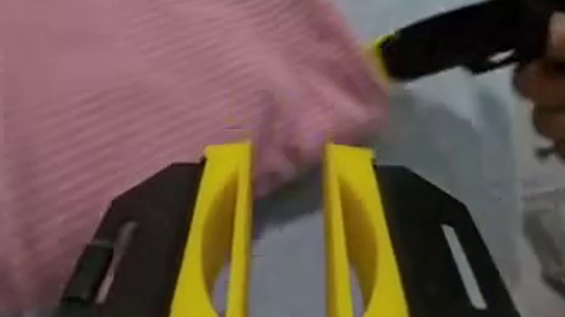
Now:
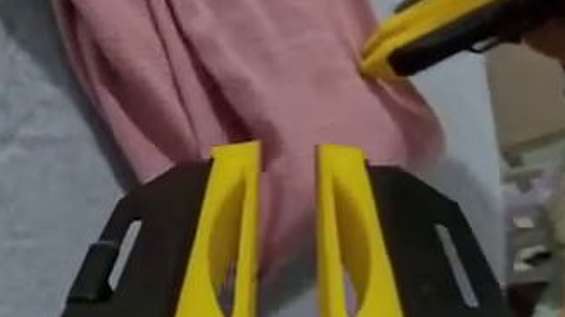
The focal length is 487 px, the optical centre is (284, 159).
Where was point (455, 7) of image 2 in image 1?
moved
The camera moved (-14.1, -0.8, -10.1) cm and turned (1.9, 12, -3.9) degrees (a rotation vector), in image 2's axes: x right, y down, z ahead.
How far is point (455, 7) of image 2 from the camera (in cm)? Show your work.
Match in image 1: it moved, so can't triangulate
Estimated depth ~ 33.5 cm
